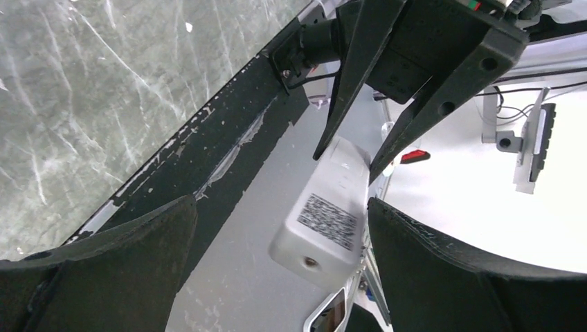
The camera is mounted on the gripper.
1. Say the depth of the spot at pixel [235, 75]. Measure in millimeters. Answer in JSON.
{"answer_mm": 377}
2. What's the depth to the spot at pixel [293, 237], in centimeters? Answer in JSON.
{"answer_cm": 11.7}
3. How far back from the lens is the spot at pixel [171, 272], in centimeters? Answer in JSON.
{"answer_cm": 11.8}
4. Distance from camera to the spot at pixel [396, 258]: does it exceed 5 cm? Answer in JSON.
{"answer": true}
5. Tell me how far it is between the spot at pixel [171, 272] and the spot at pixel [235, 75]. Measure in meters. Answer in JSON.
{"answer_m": 0.304}
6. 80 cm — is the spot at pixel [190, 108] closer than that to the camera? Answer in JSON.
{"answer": true}
